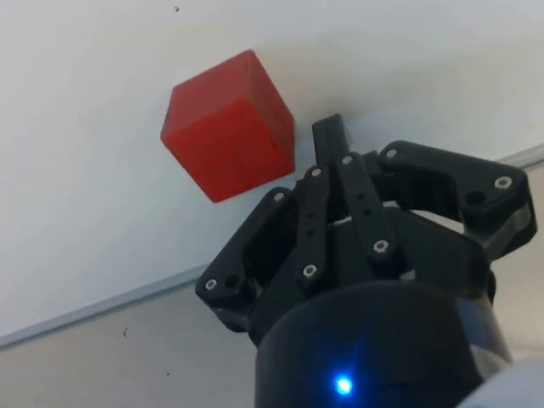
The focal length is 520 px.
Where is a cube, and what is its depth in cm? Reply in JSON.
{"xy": [230, 127], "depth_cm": 24.5}
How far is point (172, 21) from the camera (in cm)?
26.0
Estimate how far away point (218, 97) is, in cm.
24.9
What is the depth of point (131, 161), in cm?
32.4
